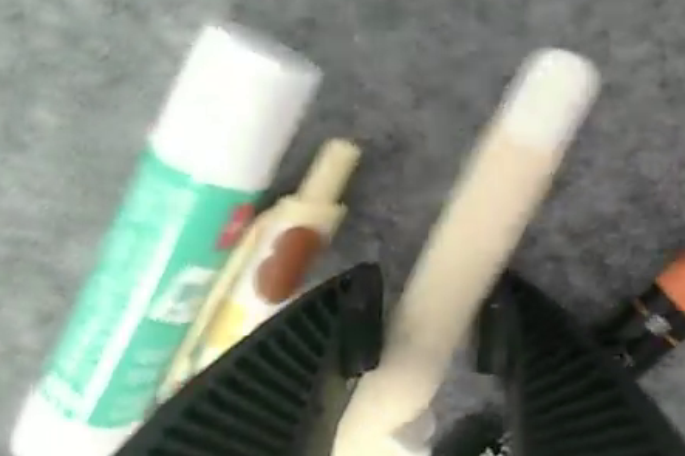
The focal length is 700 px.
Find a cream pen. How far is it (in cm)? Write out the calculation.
Position in the image: (506, 161)
Opposite edges: (407, 280), (476, 313)
Size in pixels = sqrt((476 - 407)^2 + (313 - 280)^2) = 76 px
Actual size ≈ 1.3 cm
Depth = focal length * actual size / size in pixels = 700 * 1.3 / 76 = 12.0 cm
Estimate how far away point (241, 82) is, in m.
0.106
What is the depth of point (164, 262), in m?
0.109
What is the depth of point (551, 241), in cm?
11.8
